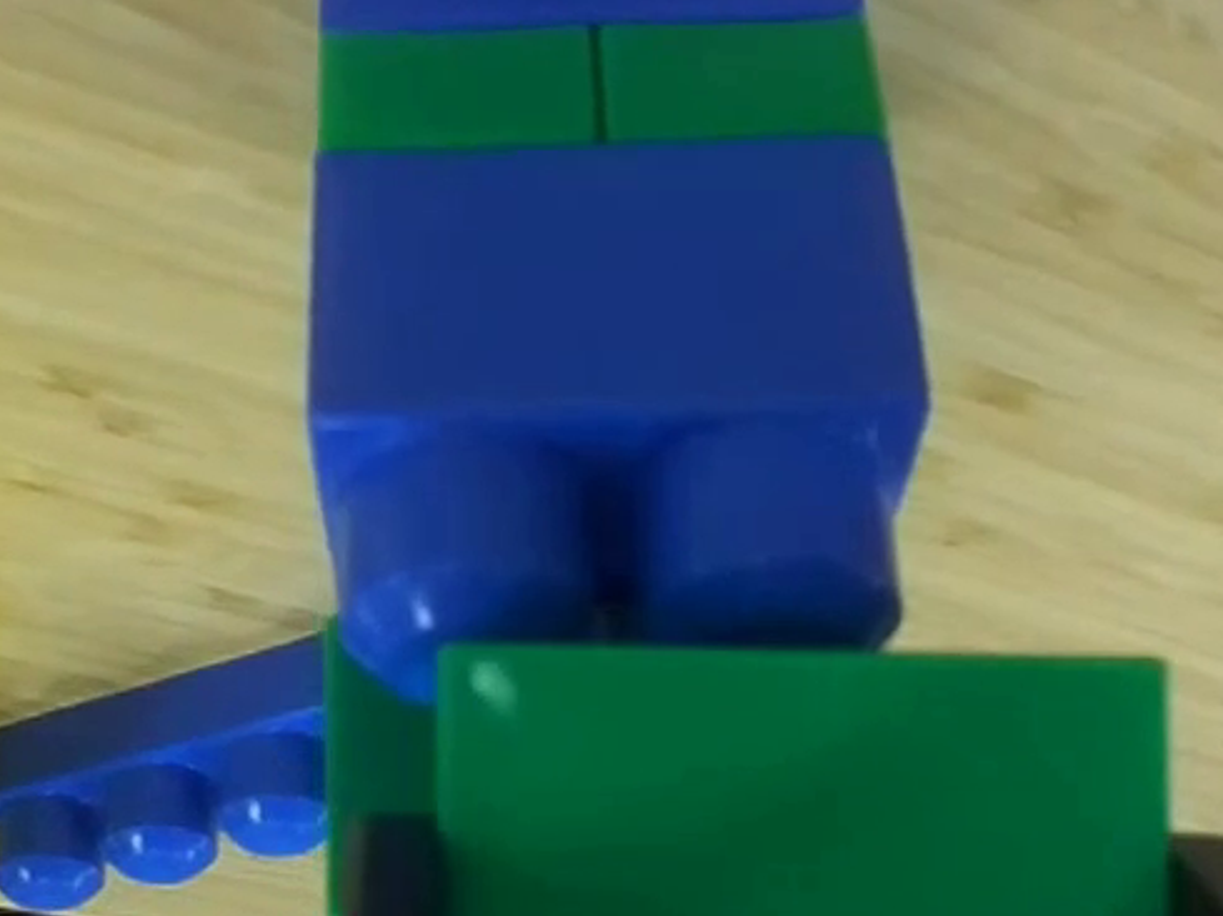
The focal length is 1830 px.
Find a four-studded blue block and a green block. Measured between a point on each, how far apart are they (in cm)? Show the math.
Four-studded blue block: at (616, 324), depth ≈ 19.3 cm
Green block: at (729, 81), depth ≈ 20.8 cm
Gap across the image ≈ 3.4 cm
Depth gap = 20.8 − 19.3 = 1.5 cm
Total distance = √(gap across the image² + depth gap²) = √(3.4² + 1.5²) = 3.7 cm
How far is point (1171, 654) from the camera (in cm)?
41.2
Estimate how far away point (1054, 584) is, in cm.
38.6
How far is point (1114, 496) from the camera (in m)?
0.360
